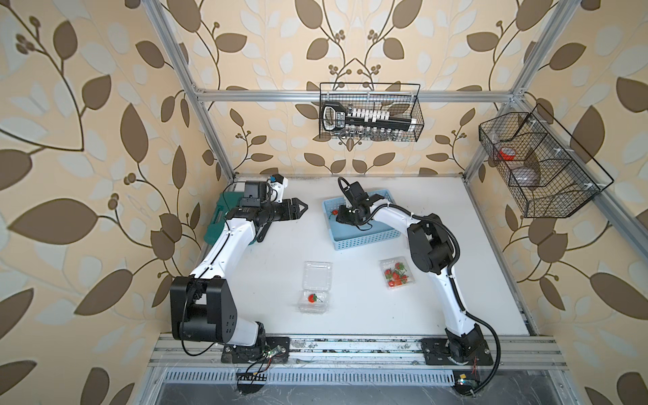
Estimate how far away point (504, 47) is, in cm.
82.9
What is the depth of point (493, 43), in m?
0.817
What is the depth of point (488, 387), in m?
0.695
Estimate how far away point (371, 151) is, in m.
1.158
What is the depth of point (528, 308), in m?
0.881
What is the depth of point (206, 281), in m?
0.451
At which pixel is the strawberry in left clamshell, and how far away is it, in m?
(312, 298), 0.841 m
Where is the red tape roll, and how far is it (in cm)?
(501, 156), 83.7 cm
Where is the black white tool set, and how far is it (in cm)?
(335, 117), 86.0 cm
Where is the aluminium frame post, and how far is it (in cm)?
(154, 6), 72.8 cm
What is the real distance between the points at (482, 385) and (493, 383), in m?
0.033
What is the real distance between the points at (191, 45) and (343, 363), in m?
1.128
